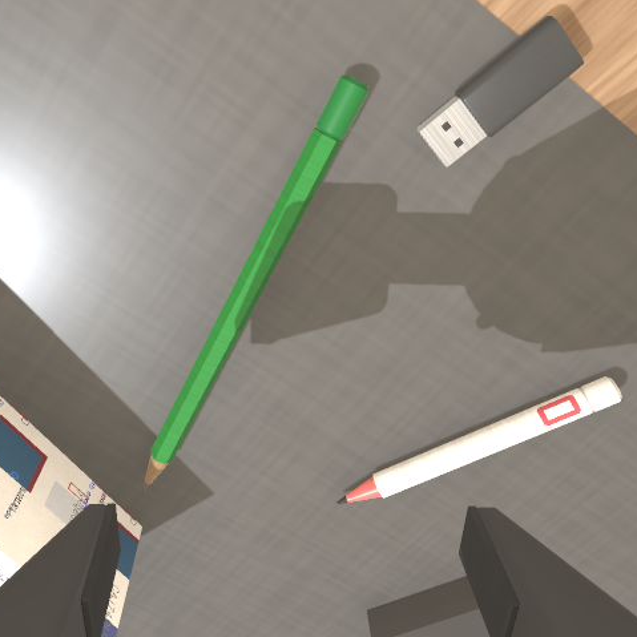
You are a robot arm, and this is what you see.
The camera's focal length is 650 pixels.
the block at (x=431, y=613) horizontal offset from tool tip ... 2in to the right
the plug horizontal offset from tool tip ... 2in to the right
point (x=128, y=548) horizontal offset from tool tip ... 2in to the left
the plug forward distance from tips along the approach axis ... 2in
